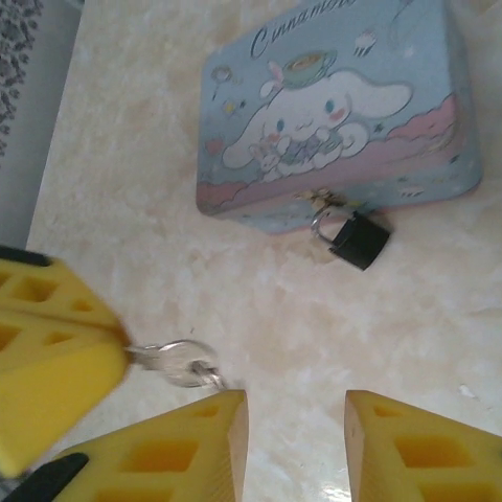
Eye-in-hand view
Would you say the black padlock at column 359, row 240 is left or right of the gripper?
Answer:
Right.
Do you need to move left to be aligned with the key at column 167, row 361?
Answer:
Yes.
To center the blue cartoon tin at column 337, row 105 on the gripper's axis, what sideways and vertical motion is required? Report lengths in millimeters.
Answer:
Right 24 mm; up 48 mm.
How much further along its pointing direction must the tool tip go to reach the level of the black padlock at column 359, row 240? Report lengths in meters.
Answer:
0.175 m.
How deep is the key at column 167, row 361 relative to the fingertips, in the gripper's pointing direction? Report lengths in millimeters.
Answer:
21 mm.
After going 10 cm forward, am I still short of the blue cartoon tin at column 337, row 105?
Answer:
Yes.
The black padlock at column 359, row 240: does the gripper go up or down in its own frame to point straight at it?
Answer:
Down.
